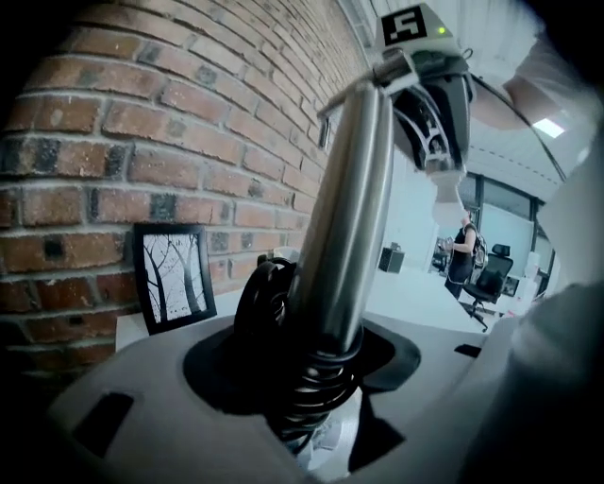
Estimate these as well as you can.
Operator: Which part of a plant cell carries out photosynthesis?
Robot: The chloroplast
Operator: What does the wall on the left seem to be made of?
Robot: Reddish-brown brick
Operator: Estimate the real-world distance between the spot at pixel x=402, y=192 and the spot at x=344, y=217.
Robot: Somewhere around 174 centimetres.
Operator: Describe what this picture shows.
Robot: A wide-angle view shows a shiny metal cylinder with a black coil at its base, in front of a brick wall and a framed picture of bare trees, with a person and an office chair in the background.
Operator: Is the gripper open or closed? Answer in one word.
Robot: Open
